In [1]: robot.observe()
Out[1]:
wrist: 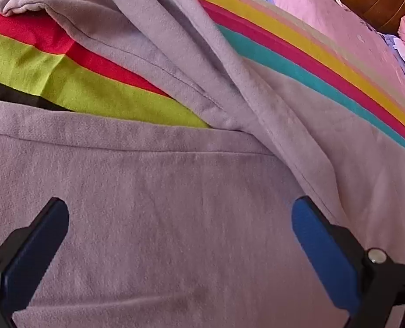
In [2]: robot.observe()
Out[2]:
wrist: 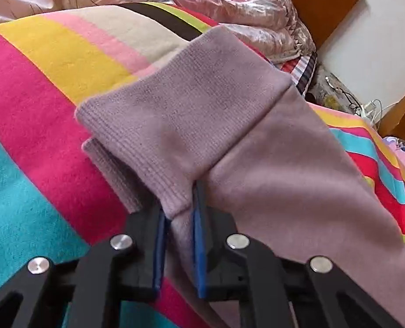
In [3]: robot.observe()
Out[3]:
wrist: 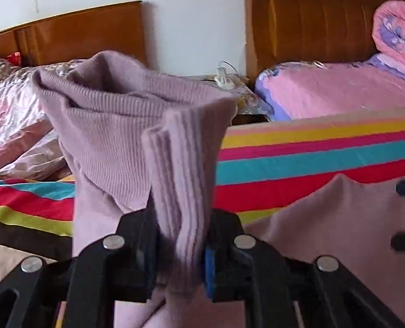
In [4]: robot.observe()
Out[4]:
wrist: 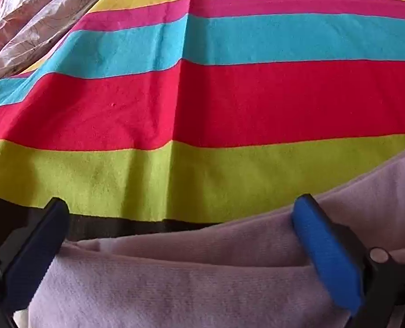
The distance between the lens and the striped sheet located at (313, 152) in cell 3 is 498 mm.
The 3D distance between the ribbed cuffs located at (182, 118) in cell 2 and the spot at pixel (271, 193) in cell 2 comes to 61 mm.
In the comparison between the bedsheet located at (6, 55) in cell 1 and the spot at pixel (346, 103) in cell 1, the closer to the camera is the bedsheet located at (6, 55) in cell 1.
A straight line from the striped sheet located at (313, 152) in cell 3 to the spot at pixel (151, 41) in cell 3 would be 1262 mm long.
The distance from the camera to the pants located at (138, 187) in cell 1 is 160 mm.
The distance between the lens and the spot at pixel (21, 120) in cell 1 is 136 mm.
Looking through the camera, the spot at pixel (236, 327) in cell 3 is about 219 mm away.
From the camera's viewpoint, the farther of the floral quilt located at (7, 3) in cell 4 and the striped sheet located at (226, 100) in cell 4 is the floral quilt.
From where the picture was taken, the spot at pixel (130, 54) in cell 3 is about 1409 mm away.
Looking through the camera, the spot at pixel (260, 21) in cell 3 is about 1334 mm away.
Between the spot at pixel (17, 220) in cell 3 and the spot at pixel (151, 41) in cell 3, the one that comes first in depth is the spot at pixel (17, 220) in cell 3.
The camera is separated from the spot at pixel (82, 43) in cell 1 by 180 mm.
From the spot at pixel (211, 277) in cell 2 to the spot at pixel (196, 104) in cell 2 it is 91 mm.
